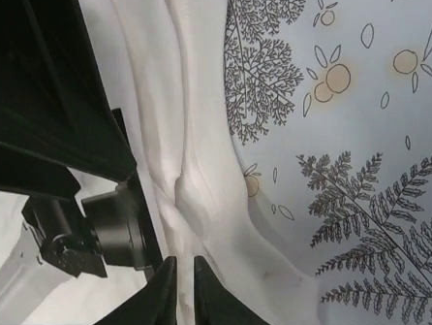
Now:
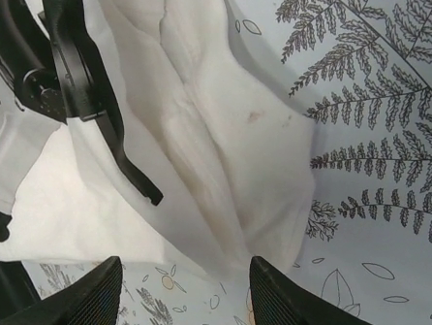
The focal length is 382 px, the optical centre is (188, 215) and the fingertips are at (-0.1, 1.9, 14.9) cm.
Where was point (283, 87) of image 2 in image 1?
[310, 266]
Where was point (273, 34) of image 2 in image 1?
[305, 222]
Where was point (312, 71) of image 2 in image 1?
[337, 259]
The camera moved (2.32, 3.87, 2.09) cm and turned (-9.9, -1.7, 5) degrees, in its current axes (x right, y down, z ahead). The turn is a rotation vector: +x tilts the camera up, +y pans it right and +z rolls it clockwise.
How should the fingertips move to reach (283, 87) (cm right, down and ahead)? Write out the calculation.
In image 1: (310, 266)
Lens distortion: small
With the camera's turn undone = (310, 266) rotated by (9.9, 1.7, -5) degrees = (323, 189)
Disparity in y = 189 - 87 = 102 px
Pixels from centre = 189 - 215 = -26 px
Depth = (focal length * move down - pixels from centre * move ahead) / disparity = (382 * 3.87 - (-26) * 2.09) / 102 = (1478.34 - (-54.34)) / 102 = 1532.68 / 102 = 15.0 cm
Right of the camera = (x - centre x) * depth / focal length = (283 - 188) * 15.0 / 382 = 3.7 cm
Down from the camera = (y - centre y) * depth / focal length = (87 - 215) * 15.0 / 382 = -5.0 cm
Offset = (right, down, depth) - fingertips = (3.7, -5.0, 15.0) - (-0.1, 1.9, 14.9) = (3.8, -6.9, 0.1) cm
Between the fingers? no
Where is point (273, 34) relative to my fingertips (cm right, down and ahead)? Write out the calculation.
In image 1: (305, 222)
Lens distortion: small
With the camera's turn undone = (305, 222) rotated by (9.9, 1.7, -5) degrees = (317, 144)
Disparity in y = 144 - 34 = 110 px
Pixels from centre = 144 - 215 = -71 px
Depth = (focal length * move down - pixels from centre * move ahead) / disparity = (382 * 3.87 - (-71) * 2.09) / 110 = (1478.34 - (-148.39)) / 110 = 1626.73 / 110 = 14.8 cm
Right of the camera = (x - centre x) * depth / focal length = (273 - 188) * 14.8 / 382 = 3.3 cm
Down from the camera = (y - centre y) * depth / focal length = (34 - 215) * 14.8 / 382 = -7.0 cm
Offset = (right, down, depth) - fingertips = (3.3, -7.0, 14.8) - (-0.1, 1.9, 14.9) = (3.4, -8.9, -0.1) cm
Between the fingers? no
